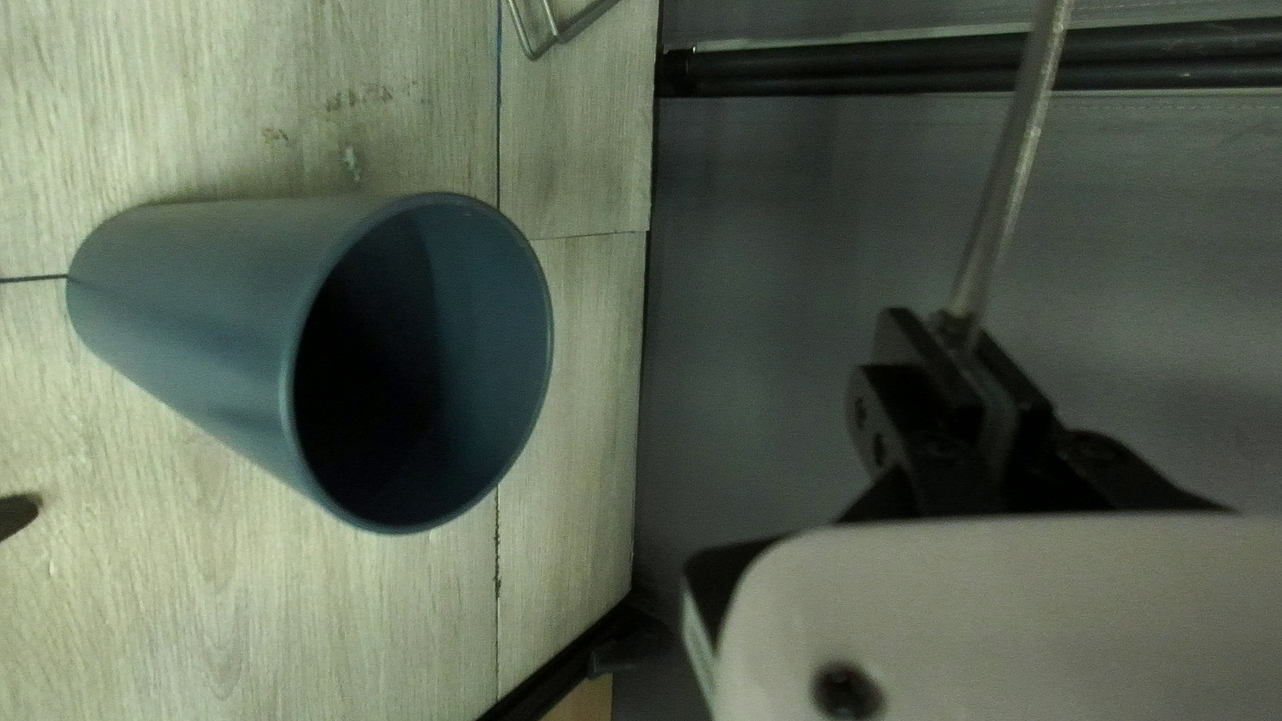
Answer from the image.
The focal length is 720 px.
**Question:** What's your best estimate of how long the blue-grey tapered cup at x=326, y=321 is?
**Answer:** Best guess, 13.2 centimetres.

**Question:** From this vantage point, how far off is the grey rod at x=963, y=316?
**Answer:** 14.7 centimetres, roughly.

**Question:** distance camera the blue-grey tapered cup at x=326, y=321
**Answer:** Depth: 27.0 centimetres.

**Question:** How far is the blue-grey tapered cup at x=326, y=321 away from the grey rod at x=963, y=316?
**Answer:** Estimated: 22.0 centimetres.

